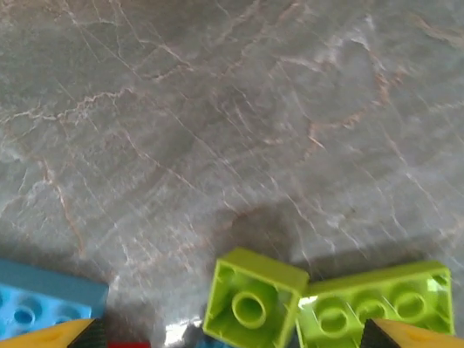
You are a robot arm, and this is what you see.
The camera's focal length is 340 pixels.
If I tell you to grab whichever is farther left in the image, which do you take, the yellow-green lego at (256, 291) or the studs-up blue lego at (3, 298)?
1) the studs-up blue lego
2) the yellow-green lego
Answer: 1
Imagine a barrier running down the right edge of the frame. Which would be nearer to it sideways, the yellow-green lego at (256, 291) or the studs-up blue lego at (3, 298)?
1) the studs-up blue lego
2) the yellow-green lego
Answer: 2
